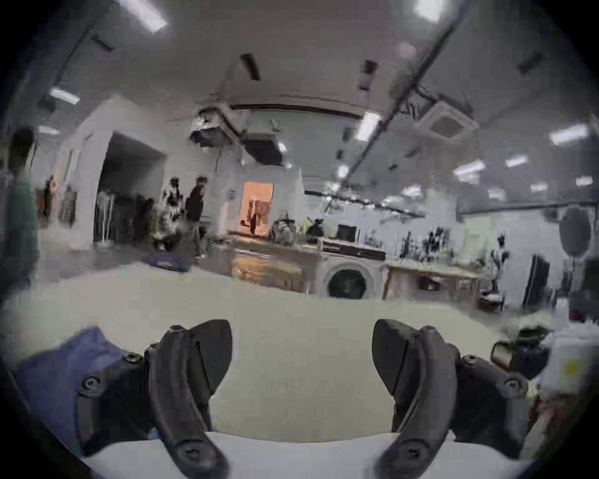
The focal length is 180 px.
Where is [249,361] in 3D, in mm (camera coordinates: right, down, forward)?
(-124, 304, 365)

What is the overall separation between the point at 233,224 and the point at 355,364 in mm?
6563

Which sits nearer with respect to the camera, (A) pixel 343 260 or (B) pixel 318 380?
(B) pixel 318 380

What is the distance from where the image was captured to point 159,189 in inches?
140.73

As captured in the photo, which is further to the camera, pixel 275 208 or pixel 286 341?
pixel 275 208

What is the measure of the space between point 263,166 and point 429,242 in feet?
19.81

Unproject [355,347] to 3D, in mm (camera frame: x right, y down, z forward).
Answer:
(183, 352, 497)

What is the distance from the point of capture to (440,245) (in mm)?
3351

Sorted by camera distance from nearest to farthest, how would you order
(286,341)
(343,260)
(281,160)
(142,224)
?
(286,341), (343,260), (142,224), (281,160)

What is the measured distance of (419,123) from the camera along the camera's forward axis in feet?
7.83

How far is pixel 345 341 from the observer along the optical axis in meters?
0.53

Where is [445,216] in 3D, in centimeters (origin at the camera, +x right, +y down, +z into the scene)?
(541.9, -86.2, 512.3)

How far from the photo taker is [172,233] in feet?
9.83

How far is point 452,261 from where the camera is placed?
3.41 meters

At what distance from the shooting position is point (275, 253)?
1.55 metres

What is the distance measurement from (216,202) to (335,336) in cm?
603.5

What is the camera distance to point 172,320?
1.366 feet

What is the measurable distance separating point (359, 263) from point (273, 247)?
0.74 m

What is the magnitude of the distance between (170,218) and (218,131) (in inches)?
121.72

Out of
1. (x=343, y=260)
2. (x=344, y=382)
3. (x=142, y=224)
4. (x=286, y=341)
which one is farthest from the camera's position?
(x=142, y=224)

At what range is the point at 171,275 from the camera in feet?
2.34

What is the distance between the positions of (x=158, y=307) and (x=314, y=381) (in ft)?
1.73

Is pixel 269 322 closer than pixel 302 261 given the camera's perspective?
Yes
